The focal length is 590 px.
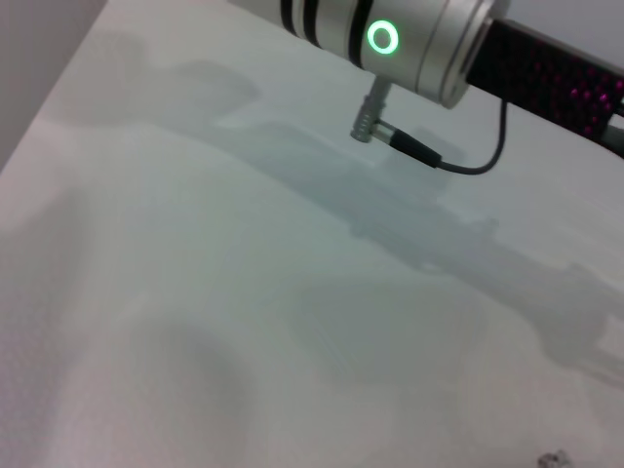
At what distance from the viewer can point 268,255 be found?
0.311 m

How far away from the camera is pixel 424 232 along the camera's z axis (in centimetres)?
36.7

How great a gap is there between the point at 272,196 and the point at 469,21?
179mm

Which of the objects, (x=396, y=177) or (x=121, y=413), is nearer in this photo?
(x=121, y=413)

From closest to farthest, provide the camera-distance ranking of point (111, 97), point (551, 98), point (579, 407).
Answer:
point (551, 98) < point (579, 407) < point (111, 97)

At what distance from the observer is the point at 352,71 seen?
506mm

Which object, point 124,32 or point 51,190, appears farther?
point 124,32

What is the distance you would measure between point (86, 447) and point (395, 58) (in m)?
0.178

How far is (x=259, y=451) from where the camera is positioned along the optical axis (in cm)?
23.1

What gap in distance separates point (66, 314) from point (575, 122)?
0.212 metres

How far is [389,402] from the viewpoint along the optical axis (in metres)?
0.265

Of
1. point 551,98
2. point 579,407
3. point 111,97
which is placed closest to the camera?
point 551,98

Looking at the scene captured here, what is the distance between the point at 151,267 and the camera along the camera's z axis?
0.283 metres

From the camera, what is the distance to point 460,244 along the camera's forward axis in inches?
14.52

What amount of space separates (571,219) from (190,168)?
10.68 inches

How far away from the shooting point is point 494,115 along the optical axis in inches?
20.53

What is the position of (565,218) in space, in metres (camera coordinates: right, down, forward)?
(0.178, -0.012, 0.427)

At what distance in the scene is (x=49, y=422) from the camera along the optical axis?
0.716 ft

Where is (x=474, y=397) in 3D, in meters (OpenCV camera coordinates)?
(0.074, 0.077, 0.281)

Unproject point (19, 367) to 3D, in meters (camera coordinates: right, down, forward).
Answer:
(-0.115, 0.051, 0.230)

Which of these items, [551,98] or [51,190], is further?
[51,190]

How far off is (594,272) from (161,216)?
10.82 inches
